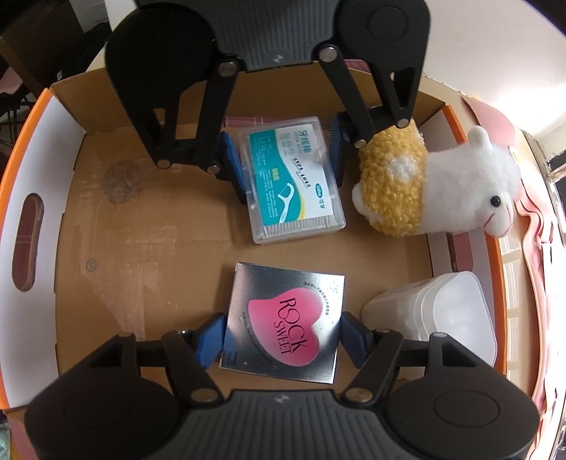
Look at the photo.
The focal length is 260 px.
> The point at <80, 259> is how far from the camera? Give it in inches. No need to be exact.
7in
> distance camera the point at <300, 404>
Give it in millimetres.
54mm
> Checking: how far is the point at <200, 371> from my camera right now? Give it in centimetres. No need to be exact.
7cm
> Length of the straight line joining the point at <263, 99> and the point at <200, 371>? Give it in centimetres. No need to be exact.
22cm
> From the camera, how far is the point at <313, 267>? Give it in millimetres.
205mm
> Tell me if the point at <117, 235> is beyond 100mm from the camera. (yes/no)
Yes
